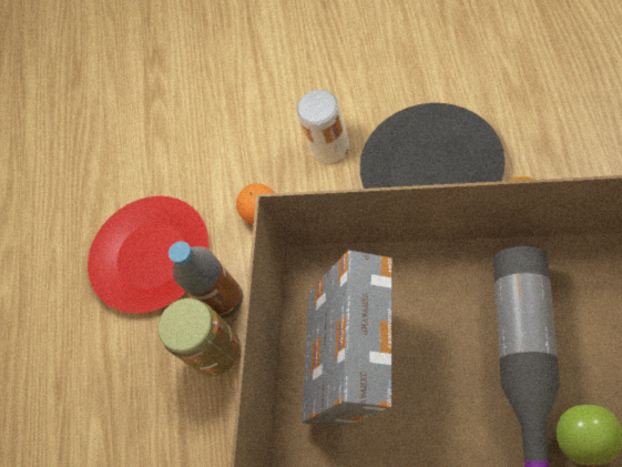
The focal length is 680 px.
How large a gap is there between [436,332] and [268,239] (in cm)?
28.0

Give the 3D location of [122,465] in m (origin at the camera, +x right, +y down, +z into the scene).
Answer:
(-0.276, 0.340, 1.002)

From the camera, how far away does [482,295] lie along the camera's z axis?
3.268ft

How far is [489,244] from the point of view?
3.373ft

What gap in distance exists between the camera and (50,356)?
1.103 meters

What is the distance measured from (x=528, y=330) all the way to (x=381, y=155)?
38.9cm

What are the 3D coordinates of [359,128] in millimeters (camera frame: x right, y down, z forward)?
(84, -180, 1170)

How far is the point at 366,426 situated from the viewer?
950mm

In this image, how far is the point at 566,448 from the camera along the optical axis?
83.6 cm

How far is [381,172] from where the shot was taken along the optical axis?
1.113m

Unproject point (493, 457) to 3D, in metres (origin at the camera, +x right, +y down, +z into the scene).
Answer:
(0.245, 0.300, 0.898)

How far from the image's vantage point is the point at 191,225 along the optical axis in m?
1.141

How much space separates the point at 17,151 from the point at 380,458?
2.889 feet

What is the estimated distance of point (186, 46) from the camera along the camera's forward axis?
52.42 inches

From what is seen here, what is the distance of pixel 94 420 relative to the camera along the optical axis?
1040mm

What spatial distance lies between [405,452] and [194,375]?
0.338 metres
